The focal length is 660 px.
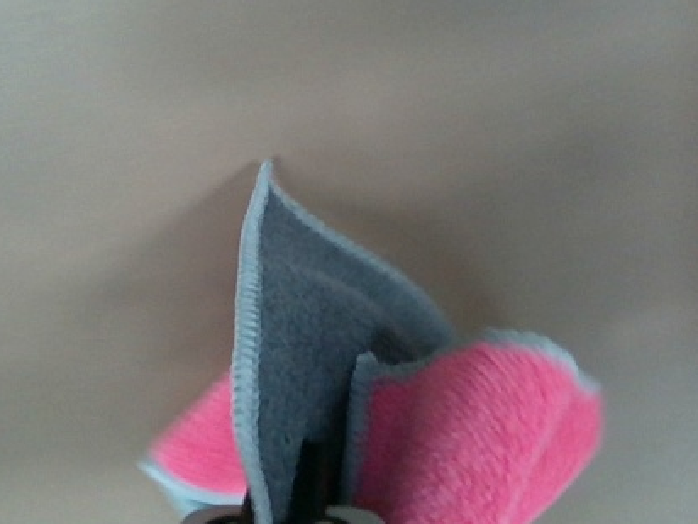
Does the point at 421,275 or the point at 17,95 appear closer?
the point at 17,95

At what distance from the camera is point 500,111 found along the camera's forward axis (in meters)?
0.214

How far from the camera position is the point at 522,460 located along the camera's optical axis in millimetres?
158

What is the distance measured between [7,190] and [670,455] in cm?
28.7

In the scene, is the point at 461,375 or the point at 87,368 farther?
the point at 87,368

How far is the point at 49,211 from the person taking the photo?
201 millimetres

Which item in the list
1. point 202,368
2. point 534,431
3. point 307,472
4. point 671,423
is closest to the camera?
point 307,472

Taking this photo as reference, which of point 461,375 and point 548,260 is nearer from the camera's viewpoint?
point 461,375

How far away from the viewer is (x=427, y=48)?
20.1 centimetres

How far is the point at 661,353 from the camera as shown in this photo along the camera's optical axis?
0.269 m

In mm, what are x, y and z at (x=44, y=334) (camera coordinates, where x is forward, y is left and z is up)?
(218, 102, -24)

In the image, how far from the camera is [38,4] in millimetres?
177

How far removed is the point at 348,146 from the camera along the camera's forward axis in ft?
0.688

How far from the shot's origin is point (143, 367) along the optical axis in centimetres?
22.9

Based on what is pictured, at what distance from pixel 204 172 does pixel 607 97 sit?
136mm

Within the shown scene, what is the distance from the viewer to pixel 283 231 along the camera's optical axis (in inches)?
7.90

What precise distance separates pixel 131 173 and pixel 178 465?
0.324 feet

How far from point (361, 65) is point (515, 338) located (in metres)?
0.109

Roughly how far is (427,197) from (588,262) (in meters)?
0.070

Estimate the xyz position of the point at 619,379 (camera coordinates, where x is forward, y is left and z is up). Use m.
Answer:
(0.271, -0.111, -0.048)

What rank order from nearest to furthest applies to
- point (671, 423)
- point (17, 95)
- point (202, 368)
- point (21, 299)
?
point (17, 95) < point (21, 299) < point (202, 368) < point (671, 423)

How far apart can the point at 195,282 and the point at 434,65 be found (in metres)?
0.105

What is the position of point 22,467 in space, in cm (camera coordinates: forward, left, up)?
(23.7, 11.9, -7.5)
